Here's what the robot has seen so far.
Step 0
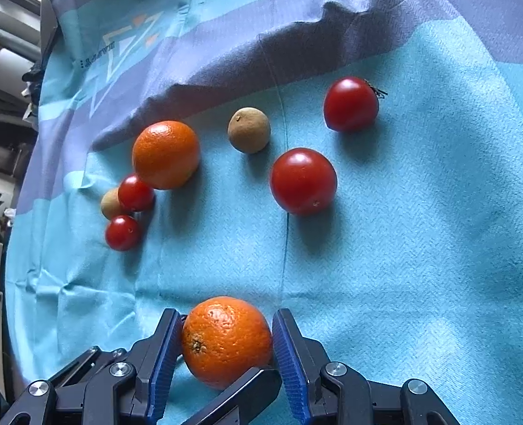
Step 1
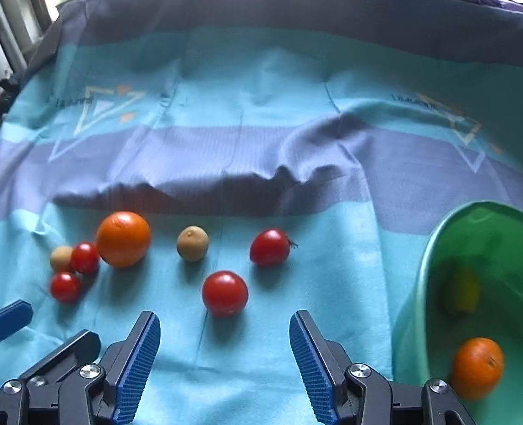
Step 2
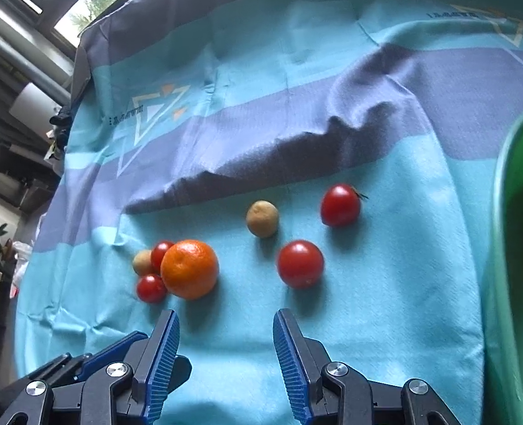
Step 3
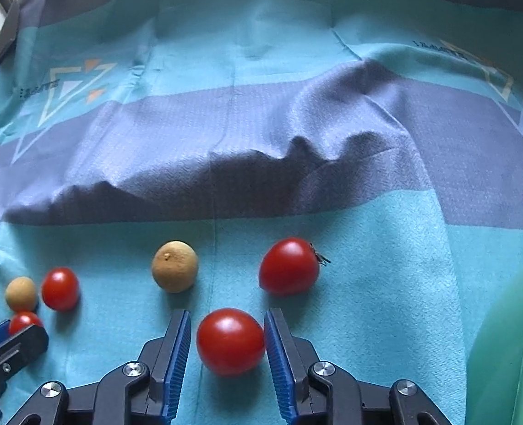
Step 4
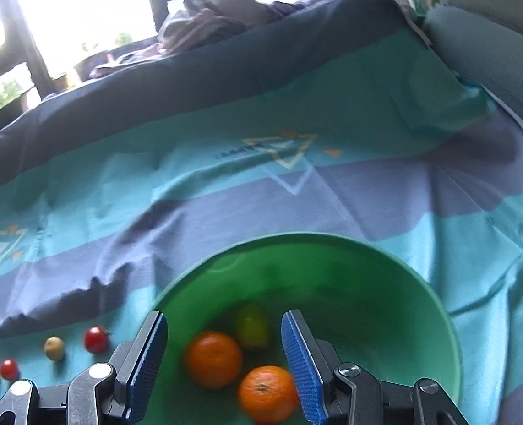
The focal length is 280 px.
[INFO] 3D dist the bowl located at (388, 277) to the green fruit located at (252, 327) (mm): 111
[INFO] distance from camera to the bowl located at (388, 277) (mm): 186
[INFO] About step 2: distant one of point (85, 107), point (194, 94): point (85, 107)
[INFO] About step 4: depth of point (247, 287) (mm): 234
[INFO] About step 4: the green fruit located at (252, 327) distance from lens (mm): 210
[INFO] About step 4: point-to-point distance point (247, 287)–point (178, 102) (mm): 438
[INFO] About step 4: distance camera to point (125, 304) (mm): 248
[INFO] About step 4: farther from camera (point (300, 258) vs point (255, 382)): point (300, 258)
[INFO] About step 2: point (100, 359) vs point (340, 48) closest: point (100, 359)
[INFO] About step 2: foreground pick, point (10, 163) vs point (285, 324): point (285, 324)
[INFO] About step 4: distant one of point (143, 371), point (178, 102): point (178, 102)
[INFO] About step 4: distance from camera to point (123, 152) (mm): 495
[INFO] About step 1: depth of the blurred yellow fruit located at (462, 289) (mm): 166
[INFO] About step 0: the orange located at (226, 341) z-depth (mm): 99
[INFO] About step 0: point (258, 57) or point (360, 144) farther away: point (258, 57)
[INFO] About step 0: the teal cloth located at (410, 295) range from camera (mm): 103
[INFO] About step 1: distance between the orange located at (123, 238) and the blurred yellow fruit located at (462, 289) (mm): 257
